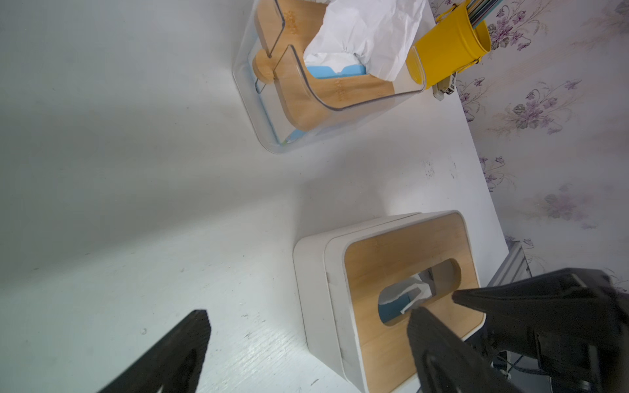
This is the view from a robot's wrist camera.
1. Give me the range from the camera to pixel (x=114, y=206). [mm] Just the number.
171
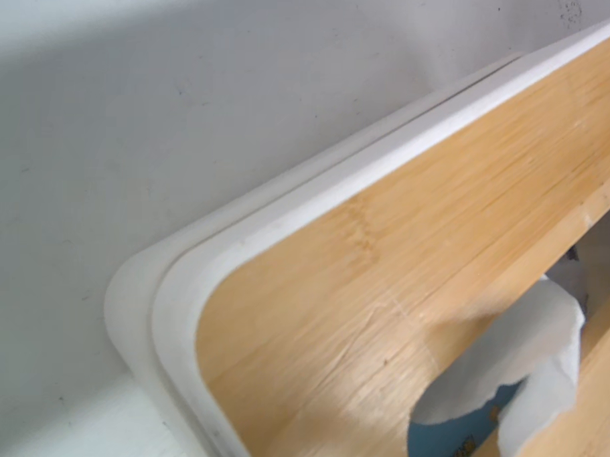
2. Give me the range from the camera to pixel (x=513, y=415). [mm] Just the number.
104
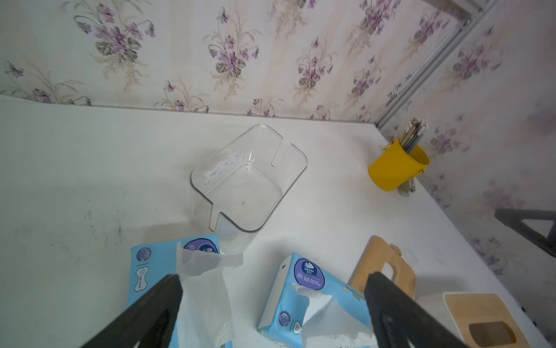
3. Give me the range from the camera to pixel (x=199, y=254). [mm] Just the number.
240
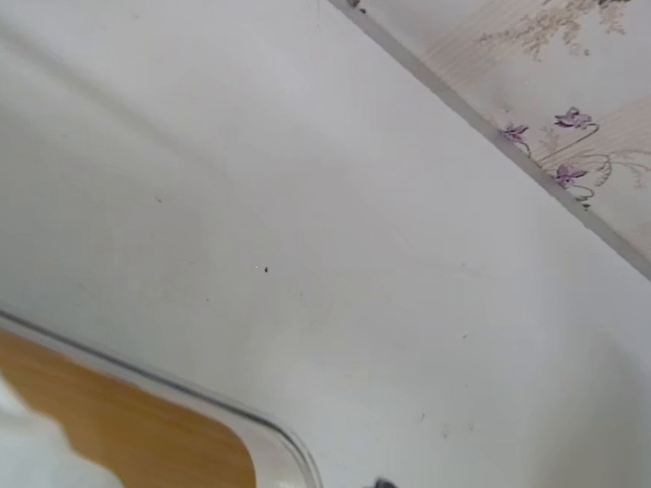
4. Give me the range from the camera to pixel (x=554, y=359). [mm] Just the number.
371
